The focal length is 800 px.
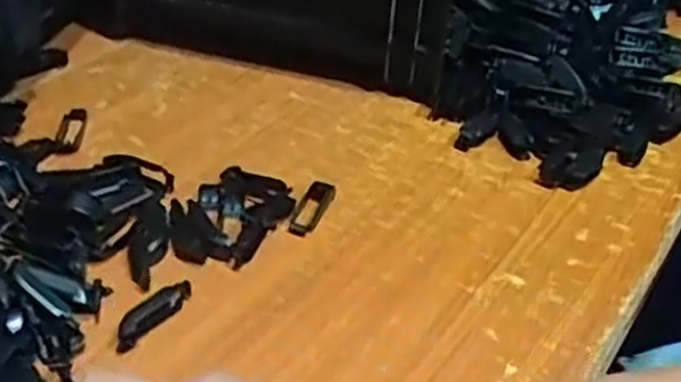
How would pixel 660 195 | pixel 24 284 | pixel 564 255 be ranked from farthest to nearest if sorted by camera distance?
pixel 660 195, pixel 564 255, pixel 24 284

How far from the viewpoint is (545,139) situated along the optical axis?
2.032ft

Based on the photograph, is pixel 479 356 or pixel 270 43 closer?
pixel 479 356

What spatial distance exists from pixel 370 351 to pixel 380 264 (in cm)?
7.4

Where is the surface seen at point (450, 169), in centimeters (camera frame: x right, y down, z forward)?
(8.4, -1.7, 61.1)

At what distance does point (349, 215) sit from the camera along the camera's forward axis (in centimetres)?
56.1

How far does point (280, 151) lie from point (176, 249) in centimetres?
13.7

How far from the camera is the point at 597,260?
21.14 inches

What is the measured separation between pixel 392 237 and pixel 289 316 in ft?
0.335

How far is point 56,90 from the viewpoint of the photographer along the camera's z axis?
0.675m

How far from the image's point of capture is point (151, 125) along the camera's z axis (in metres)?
0.641

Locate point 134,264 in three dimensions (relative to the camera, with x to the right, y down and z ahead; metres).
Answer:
(-0.131, 0.047, 0.507)

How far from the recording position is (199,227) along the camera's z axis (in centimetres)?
52.5

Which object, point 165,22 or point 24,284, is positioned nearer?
point 24,284

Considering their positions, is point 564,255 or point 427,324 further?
point 564,255

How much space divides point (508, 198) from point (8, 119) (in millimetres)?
385

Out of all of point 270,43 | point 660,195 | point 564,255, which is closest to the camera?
point 564,255

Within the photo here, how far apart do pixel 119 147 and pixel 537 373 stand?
1.164ft

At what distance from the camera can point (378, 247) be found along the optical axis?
21.12 inches

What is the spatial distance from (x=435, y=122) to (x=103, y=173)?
26.8cm

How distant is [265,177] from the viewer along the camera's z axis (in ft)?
1.894

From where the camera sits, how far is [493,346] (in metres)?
0.472

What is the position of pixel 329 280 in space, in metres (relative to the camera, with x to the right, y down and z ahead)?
(-0.007, 0.057, 0.509)
